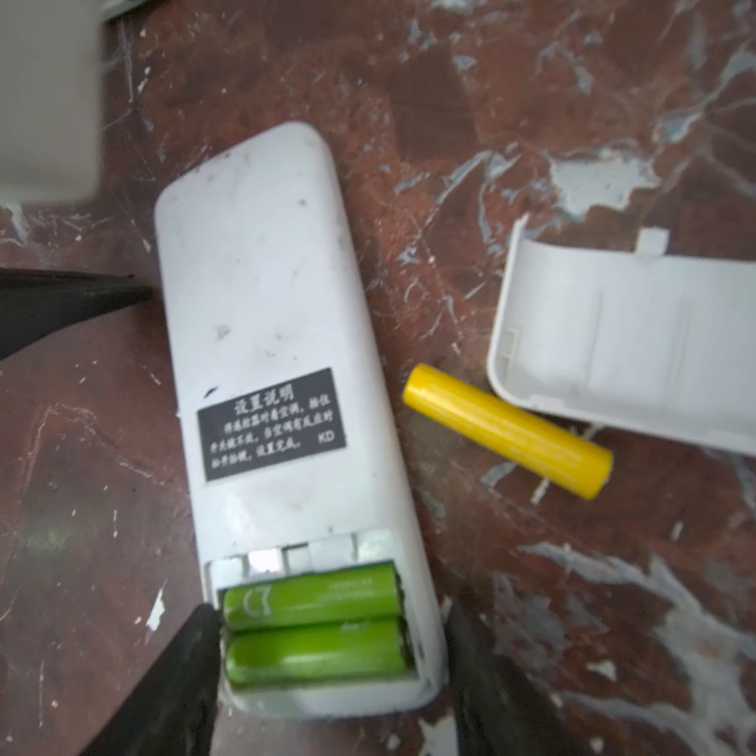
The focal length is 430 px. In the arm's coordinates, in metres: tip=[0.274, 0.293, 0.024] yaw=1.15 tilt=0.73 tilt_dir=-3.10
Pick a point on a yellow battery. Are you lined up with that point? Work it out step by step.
Yellow battery: at (559, 455)
Where the gripper would land if lowered straight down: (322, 625)
Error right in the image ≈ 0.050 m
Error up in the image ≈ 0.035 m
Image right, in the arm's axes = (cos(yaw), sin(yaw)) = (cos(1.15), sin(1.15)) = (0.408, 0.913)
Image up, in the arm's axes = (-sin(yaw), cos(yaw)) = (-0.913, 0.408)
Move = error right * image right + error up * image up = 0.050 * (0.408, 0.913) + 0.035 * (-0.913, 0.408) = (-0.012, 0.060) m
Goal = tip + move = (0.274, 0.293) + (-0.012, 0.060) = (0.262, 0.353) m
Distance to move = sqrt((-0.012)^2 + 0.060^2) = 0.061 m
Lined up (within 0.02 m)? 0.061 >= 0.02, so no
